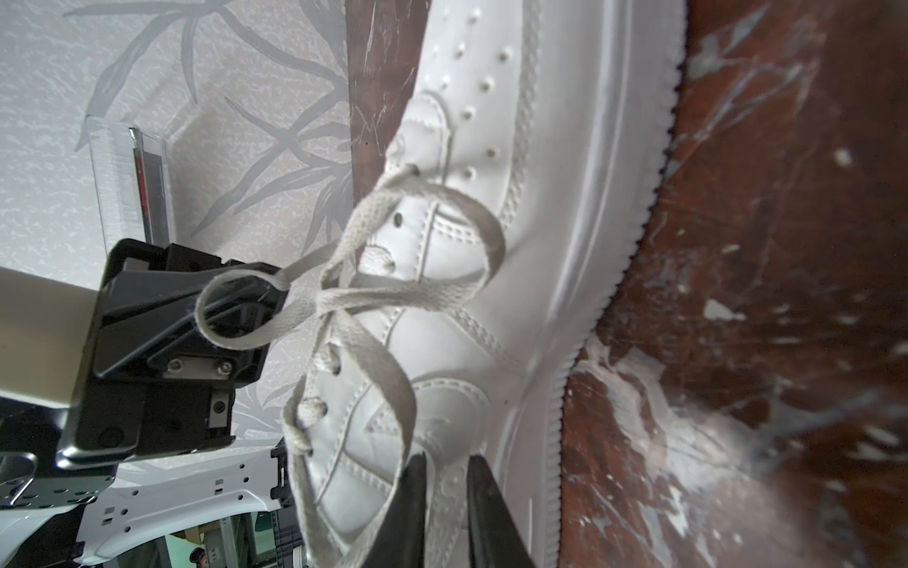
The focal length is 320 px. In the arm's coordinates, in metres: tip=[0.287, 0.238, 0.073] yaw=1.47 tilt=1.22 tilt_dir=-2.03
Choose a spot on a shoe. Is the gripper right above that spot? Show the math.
Shoe: pixel (496, 226)
Spot straight below the gripper: (601, 422)
Error right in the picture ~ 0.009 m (measured parallel to the ground, though from here the point appears left of the landing spot)
Error up in the picture ~ 0.066 m
Picture right, in the arm's axes = (cos(yaw), sin(yaw)) = (cos(1.47), sin(1.47)) = (0.101, 0.995)
Picture up, in the arm's axes = (-sin(yaw), cos(yaw)) = (-0.995, 0.101)
Move = error right * picture right + error up * picture up = 0.009 * (0.101, 0.995) + 0.066 * (-0.995, 0.101) = (-0.065, 0.016) m
Goal = tip + move = (0.287, 0.238) + (-0.065, 0.016) = (0.222, 0.254) m
Distance to move = sqrt((-0.065)**2 + 0.016**2) = 0.067 m
Lined up (within 0.02 m)? 0.067 >= 0.02, so no
